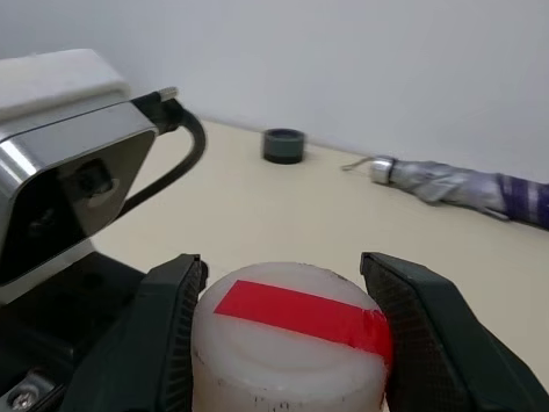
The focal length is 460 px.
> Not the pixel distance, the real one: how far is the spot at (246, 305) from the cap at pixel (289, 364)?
In the real scene, the spot at (246, 305) and the cap at pixel (289, 364) are separated by 1.5 cm, point to point.
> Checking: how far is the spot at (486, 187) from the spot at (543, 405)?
The spot at (486, 187) and the spot at (543, 405) are 53.2 cm apart.
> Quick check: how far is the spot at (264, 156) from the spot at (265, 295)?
The 3D distance between the spot at (264, 156) and the spot at (265, 295) comes to 61.0 cm.
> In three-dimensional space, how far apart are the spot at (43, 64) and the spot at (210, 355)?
Between the spot at (43, 64) and the spot at (210, 355), the distance is 8.0 cm.
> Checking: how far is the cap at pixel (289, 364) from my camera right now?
From the viewpoint of this photo, the cap at pixel (289, 364) is 7.5 cm away.
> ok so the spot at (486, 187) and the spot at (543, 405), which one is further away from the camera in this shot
Depth comparison of the spot at (486, 187) and the spot at (543, 405): the farther is the spot at (486, 187).
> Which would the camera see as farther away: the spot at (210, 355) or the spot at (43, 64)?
Of the spot at (210, 355) and the spot at (43, 64), the more distant from the viewpoint is the spot at (43, 64).
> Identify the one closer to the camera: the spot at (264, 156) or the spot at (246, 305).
Of the spot at (246, 305) and the spot at (264, 156), the one nearer the lens is the spot at (246, 305).
